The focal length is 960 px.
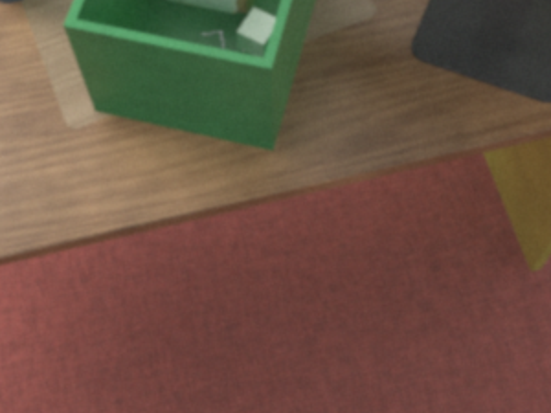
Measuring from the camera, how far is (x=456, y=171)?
2006mm

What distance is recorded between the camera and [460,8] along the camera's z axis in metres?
1.384

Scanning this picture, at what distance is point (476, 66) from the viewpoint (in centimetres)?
134.6

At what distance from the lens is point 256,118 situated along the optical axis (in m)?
1.231

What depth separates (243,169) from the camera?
4.261 feet

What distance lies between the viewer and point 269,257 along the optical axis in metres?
1.936

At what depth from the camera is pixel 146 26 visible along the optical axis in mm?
1386

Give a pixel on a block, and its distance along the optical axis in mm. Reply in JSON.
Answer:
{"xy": [256, 33], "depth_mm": 1328}

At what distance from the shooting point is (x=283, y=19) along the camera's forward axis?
1132 mm
